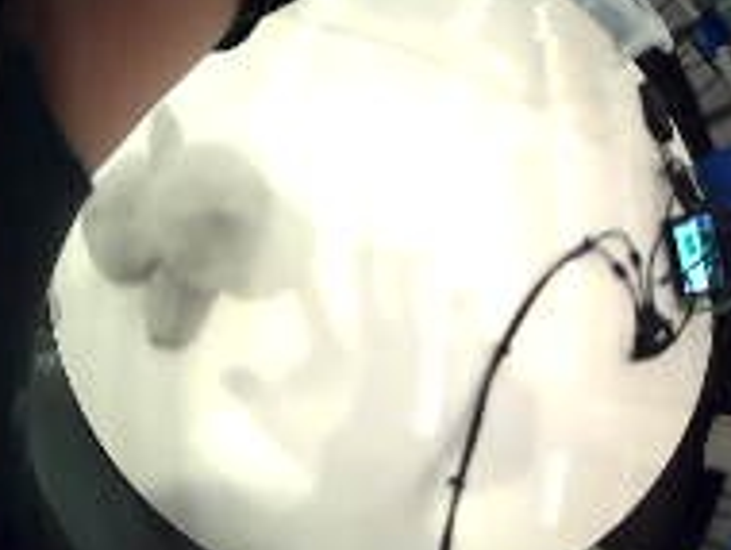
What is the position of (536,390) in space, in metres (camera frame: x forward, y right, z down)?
(0.252, 0.156, 0.111)

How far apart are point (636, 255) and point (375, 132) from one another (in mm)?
349

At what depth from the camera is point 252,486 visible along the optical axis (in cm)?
20.6

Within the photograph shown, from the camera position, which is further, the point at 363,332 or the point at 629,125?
the point at 629,125

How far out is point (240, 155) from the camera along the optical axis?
23.7 cm

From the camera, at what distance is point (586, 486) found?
9.44 inches

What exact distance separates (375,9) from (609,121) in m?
0.357

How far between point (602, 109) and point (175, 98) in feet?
1.740

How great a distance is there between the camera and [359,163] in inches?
9.89

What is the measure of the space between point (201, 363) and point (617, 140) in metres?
0.542

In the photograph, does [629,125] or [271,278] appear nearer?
[271,278]

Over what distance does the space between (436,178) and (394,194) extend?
0.042 m

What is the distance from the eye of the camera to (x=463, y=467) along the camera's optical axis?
221 millimetres

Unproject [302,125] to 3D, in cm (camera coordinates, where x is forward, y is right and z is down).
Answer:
(25.0, -5.8, -12.7)

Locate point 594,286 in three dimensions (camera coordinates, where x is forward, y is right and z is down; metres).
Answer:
(0.276, 0.242, 0.015)

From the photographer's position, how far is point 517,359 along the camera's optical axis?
25.5 centimetres

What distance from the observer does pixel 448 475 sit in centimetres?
22.6

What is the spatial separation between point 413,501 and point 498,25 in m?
0.570

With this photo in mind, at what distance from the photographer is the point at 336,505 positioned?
0.694 ft

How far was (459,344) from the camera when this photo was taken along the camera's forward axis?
0.242m

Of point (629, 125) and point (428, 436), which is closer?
point (428, 436)
